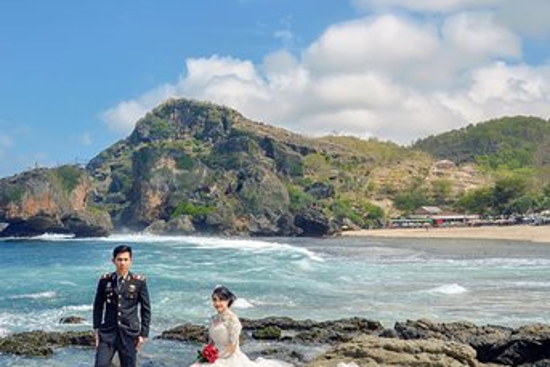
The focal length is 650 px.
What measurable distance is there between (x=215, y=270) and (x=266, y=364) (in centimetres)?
4073

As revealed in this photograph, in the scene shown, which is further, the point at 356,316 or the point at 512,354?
the point at 356,316

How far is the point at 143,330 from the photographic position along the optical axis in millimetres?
8580

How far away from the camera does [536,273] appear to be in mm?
44767

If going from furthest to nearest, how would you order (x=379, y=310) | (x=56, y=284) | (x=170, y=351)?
1. (x=56, y=284)
2. (x=379, y=310)
3. (x=170, y=351)

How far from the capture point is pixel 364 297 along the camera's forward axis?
3333 centimetres

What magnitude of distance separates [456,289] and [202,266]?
2146 cm

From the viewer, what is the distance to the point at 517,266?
166 ft

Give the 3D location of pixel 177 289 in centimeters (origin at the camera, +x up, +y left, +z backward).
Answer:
(-583, 538, -3512)

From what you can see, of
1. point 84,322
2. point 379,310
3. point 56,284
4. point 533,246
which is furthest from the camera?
point 533,246

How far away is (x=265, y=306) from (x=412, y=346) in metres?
20.9

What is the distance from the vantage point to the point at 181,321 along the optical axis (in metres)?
25.1

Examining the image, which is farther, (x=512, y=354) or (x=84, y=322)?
(x=84, y=322)

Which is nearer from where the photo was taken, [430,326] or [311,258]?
[430,326]

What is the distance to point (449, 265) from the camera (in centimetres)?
5251

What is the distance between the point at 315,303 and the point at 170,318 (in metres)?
8.13

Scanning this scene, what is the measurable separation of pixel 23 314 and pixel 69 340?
6878 mm

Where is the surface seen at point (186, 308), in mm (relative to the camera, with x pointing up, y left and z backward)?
(-5564, 3930, -28443)

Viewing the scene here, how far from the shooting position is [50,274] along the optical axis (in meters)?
43.8

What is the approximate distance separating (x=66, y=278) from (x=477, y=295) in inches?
977

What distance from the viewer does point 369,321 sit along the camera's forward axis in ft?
77.8

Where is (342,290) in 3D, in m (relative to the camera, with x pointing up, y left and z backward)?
(-5.89, -3.58, -36.12)

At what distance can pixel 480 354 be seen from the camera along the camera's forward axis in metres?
17.1
